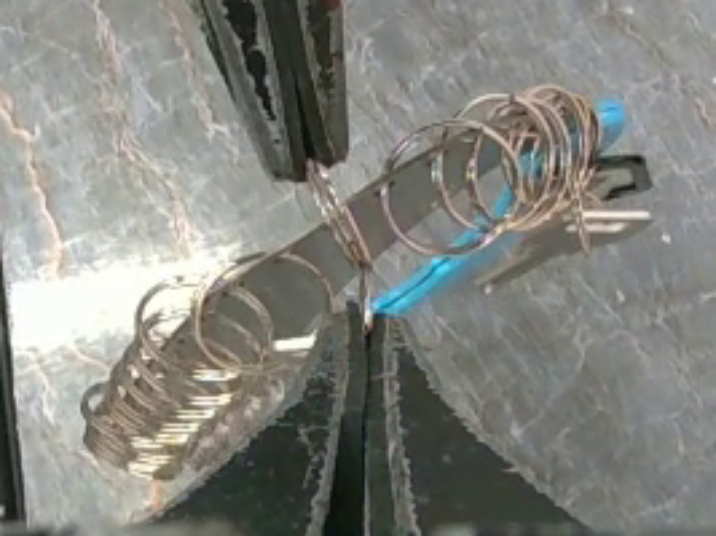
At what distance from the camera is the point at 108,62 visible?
364 millimetres

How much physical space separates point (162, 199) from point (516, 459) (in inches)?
5.63

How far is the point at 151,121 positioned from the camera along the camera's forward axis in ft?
1.177

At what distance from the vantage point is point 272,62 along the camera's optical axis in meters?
0.131

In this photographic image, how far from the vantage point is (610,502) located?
1.072 feet

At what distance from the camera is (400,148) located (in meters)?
0.355

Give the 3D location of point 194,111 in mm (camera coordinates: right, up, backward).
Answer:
(-56, 54, -360)

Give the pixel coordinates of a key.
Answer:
(368, 223)

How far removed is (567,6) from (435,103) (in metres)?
0.061

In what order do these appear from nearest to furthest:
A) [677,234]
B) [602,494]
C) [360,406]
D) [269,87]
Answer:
[360,406]
[269,87]
[602,494]
[677,234]

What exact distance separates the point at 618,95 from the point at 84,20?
19.0 centimetres

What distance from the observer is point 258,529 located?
0.081 meters

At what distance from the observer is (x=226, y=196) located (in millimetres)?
352

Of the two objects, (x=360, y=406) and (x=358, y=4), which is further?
(x=358, y=4)

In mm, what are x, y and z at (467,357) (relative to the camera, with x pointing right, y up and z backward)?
(35, -28, -338)

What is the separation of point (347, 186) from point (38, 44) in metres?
0.121

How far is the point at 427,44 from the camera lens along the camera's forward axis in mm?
366

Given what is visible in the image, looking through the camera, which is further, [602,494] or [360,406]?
[602,494]
